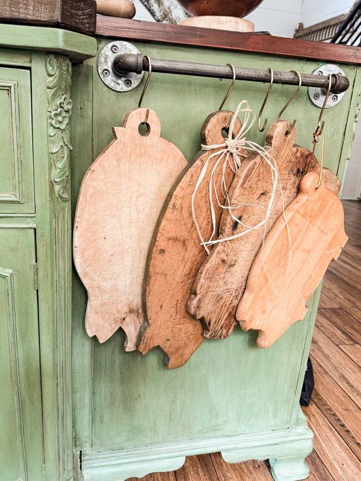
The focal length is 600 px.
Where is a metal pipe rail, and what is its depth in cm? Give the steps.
Position in the image: (224, 71)
Opposite edges: (114, 61), (349, 84)
Span in the image = sqrt((349 - 114)**2 + (84 - 61)**2) = 236 px
Physical span ~ 39.1 cm
Distance = focal length * physical span / span in the image = 600 * 39.1 / 236 = 99.4 cm
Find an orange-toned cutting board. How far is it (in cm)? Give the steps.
Position in the image: (182, 253)
Opposite edges: (167, 367), (212, 114)
Span in the image = sqrt((212 - 167)**2 + (367 - 114)**2) = 257 px
Physical span ~ 46.2 cm
Distance = focal length * physical span / span in the image = 600 * 46.2 / 257 = 107.9 cm
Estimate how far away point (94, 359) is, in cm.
117.3
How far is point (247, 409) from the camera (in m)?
1.308
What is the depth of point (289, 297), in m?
1.171
